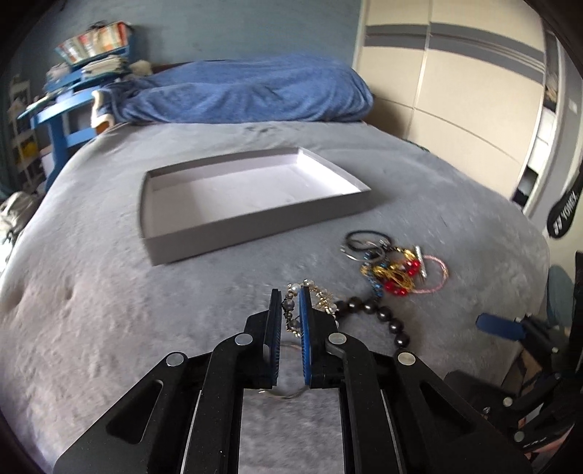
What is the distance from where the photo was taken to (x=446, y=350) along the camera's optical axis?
0.15 metres

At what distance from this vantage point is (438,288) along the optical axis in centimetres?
20.8

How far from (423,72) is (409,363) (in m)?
1.79

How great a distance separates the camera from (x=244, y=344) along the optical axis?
0.07 meters

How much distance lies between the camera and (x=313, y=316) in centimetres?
9.5

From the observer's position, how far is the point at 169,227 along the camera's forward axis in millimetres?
245

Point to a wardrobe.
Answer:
(455, 80)

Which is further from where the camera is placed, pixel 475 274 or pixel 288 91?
pixel 288 91

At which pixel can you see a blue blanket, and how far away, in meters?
(247,91), 0.847 meters

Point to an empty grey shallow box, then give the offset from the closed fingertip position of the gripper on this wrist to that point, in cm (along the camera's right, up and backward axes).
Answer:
(255,233), offset (-3.8, 4.3, -10.7)

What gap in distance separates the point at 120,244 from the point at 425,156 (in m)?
0.89

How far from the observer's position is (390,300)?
0.20 metres

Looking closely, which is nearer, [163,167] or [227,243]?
[227,243]

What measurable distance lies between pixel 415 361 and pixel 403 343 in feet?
0.37

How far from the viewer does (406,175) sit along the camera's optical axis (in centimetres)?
49.5

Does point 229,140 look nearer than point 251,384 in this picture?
No

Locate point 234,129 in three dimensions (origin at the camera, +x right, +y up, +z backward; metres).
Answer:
(-0.187, 0.367, -0.662)

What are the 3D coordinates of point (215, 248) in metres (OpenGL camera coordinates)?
(-0.078, -0.007, -0.223)

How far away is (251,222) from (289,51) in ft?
6.37

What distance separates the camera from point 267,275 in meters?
0.21
